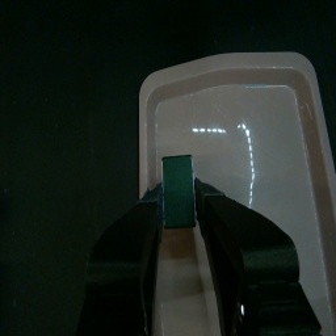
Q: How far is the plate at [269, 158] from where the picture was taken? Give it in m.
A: 0.168 metres.
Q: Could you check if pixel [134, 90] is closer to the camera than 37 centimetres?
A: Yes.
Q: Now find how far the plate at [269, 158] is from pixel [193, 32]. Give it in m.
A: 0.115 metres.
